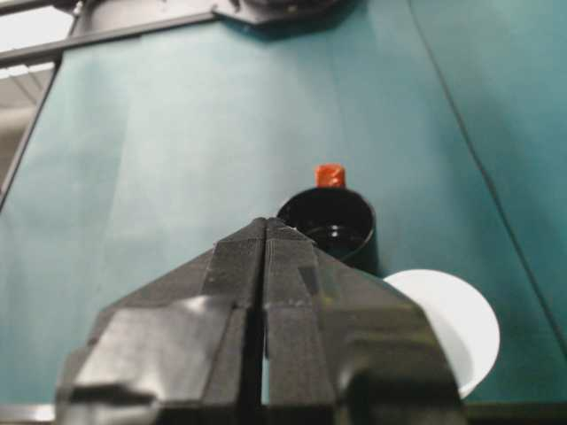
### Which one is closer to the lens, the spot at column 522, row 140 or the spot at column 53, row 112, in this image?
The spot at column 522, row 140 is closest.

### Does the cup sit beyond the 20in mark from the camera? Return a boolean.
false

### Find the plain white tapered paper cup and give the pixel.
The camera can't see the plain white tapered paper cup from here.

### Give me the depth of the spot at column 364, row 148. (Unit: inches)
Looks like 20.4in.

